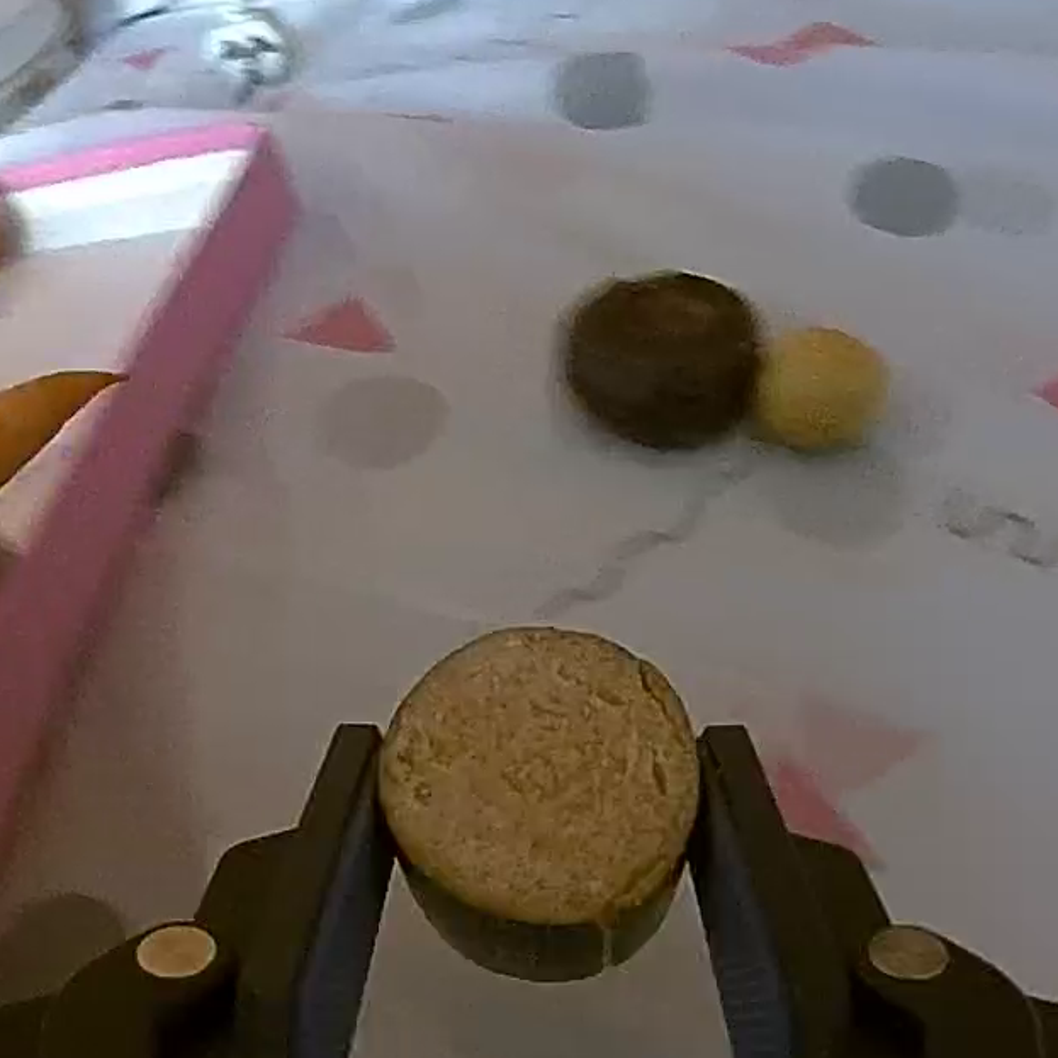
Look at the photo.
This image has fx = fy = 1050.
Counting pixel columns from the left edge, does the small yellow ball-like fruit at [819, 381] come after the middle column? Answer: Yes.
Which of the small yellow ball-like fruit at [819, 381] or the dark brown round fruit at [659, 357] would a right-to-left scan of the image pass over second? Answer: The dark brown round fruit.
